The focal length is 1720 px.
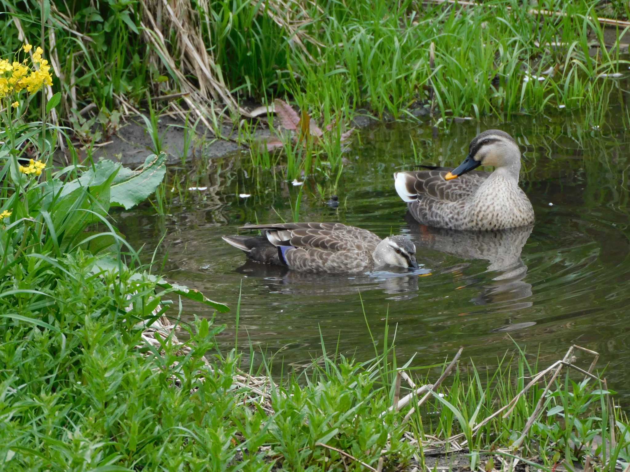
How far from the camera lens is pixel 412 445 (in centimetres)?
662

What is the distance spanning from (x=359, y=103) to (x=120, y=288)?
13022 mm

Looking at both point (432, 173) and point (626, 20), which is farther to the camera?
point (626, 20)

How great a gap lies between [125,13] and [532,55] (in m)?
5.98

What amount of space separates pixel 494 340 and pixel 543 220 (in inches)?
204

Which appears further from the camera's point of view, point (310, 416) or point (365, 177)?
point (365, 177)

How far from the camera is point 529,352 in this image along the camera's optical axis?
9555mm

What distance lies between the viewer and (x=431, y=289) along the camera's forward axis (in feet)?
39.5

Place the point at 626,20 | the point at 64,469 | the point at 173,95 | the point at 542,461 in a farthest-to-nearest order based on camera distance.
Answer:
the point at 626,20, the point at 173,95, the point at 542,461, the point at 64,469

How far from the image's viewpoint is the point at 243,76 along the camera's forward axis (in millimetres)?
20031

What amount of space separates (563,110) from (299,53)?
10.3 ft

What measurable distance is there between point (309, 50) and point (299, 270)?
23.7ft

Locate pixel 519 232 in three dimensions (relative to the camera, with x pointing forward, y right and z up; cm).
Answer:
(1503, 179, 3)

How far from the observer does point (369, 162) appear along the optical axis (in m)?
17.8

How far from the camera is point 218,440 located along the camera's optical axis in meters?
5.40

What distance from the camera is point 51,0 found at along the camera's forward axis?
16844mm

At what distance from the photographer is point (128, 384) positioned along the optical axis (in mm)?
6203

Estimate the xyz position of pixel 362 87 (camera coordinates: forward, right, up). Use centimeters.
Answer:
(2003, 55, 174)

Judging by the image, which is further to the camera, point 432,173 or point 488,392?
point 432,173

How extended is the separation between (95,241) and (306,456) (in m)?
3.35

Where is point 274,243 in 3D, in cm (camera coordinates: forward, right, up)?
(1372, -32, -6)

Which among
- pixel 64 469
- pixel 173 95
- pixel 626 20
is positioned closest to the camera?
pixel 64 469

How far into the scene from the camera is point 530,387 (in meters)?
7.18
